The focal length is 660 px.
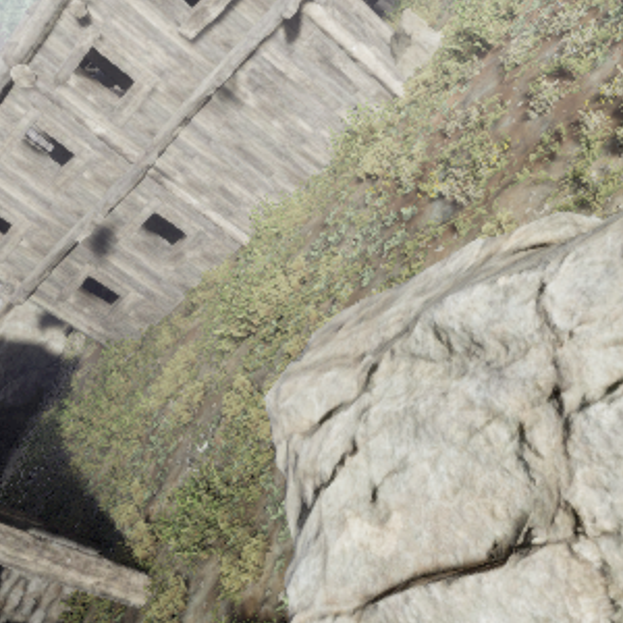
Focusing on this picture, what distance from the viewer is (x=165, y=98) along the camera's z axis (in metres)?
12.5

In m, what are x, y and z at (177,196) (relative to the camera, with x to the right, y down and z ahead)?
(-2.68, -2.41, 13.82)

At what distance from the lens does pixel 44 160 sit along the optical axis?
45.2ft

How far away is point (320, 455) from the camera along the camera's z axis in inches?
194

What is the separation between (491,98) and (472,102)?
59 cm

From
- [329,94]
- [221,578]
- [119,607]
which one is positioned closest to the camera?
[221,578]

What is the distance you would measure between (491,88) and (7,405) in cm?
1647

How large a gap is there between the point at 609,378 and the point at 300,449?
276 cm

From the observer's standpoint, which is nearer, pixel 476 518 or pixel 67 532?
pixel 476 518

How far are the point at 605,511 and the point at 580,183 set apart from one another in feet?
16.1

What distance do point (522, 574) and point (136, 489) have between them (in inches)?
362

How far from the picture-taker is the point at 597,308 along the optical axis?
10.4ft

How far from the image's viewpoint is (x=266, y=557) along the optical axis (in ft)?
25.9

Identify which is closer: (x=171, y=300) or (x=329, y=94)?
(x=329, y=94)

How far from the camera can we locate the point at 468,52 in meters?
10.7

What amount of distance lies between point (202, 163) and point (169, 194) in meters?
1.09

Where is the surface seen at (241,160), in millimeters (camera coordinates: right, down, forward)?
(-1324, -3026, 13183)

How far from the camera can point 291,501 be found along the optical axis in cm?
533

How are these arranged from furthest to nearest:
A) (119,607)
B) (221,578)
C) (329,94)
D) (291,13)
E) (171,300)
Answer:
1. (171,300)
2. (329,94)
3. (291,13)
4. (119,607)
5. (221,578)

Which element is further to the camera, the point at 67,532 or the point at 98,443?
the point at 98,443

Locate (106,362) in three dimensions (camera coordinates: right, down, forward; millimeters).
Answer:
(-4828, 1147, 16739)

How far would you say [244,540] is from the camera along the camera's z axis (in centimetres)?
825

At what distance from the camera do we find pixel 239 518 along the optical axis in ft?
28.8
